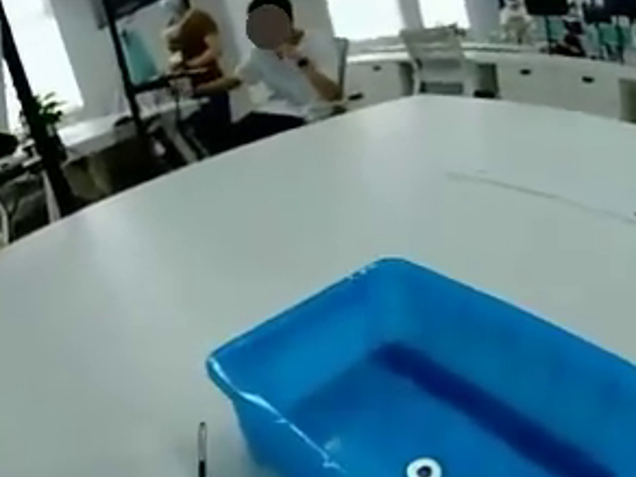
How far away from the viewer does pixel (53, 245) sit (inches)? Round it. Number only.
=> 21
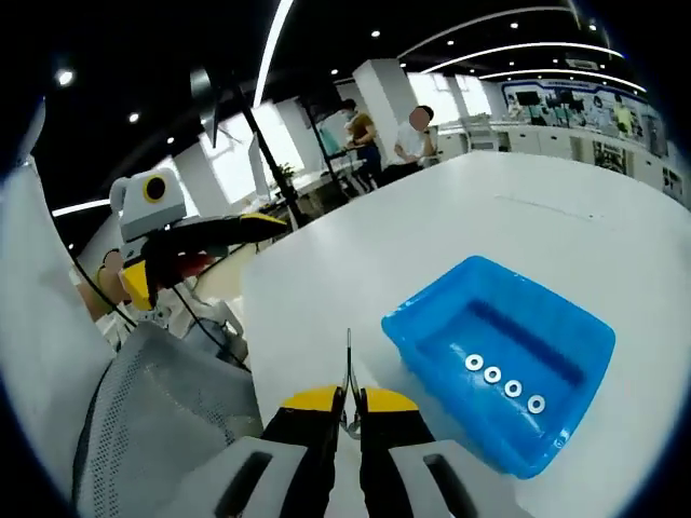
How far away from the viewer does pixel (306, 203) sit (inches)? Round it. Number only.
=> 108
